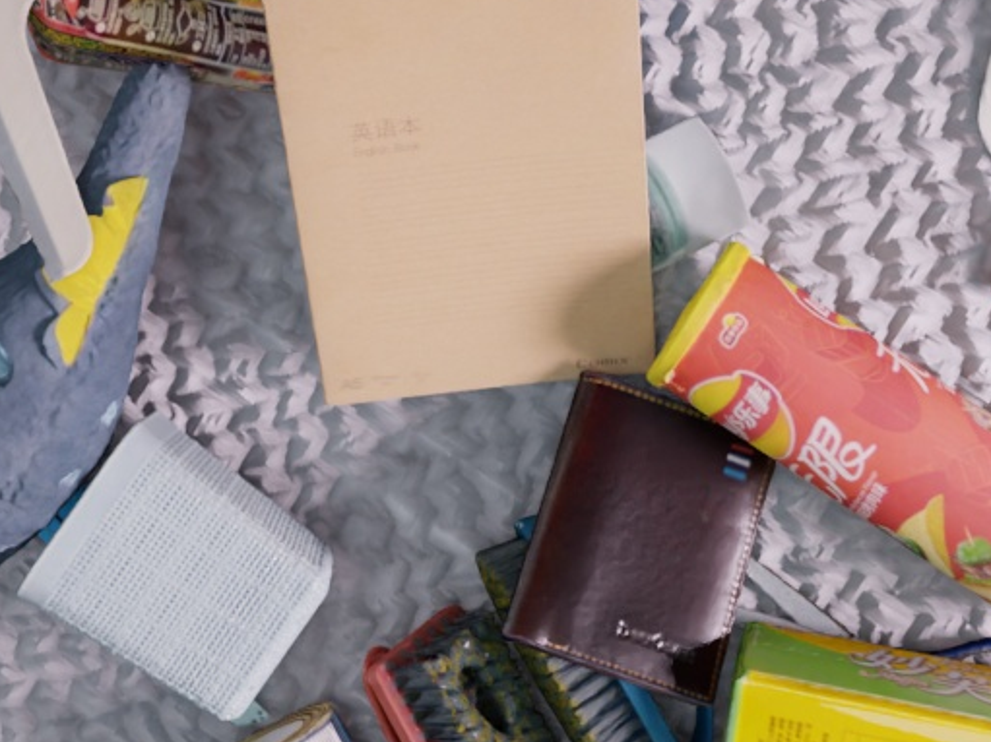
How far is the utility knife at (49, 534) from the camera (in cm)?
84.7
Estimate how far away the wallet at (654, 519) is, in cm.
76.8
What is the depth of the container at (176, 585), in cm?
79.7
